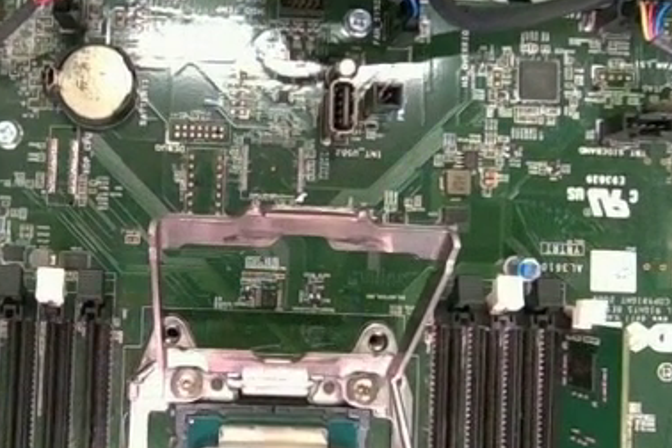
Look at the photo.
Left or right: which direction should I push the coin battery seen at (95, 88) to widen its gap from the photo's centre line?
(A) right
(B) left
B
If I poke the coin battery seen at (95, 88) on its right side, will it slide toward the centre of the photo?
(A) no
(B) yes
A
